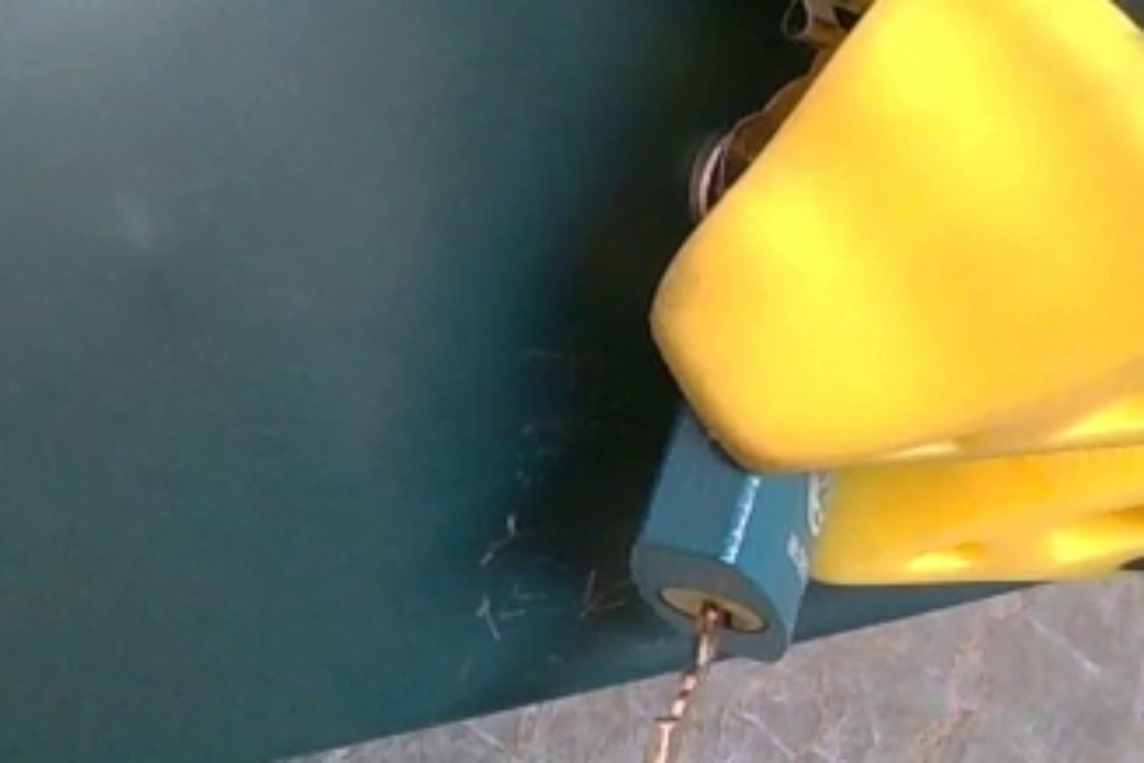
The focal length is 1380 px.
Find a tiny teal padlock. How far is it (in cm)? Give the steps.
Pixel: (725, 540)
Opposite edges: (645, 511), (807, 567)
Apparent size = sqrt((807 - 645)^2 + (567 - 511)^2) = 171 px
True size: about 1.2 cm
Depth = focal length * true size / apparent size = 1380 * 1.2 / 171 = 9.7 cm
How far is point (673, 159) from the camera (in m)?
0.101
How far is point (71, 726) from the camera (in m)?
0.082
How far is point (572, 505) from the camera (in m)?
0.106
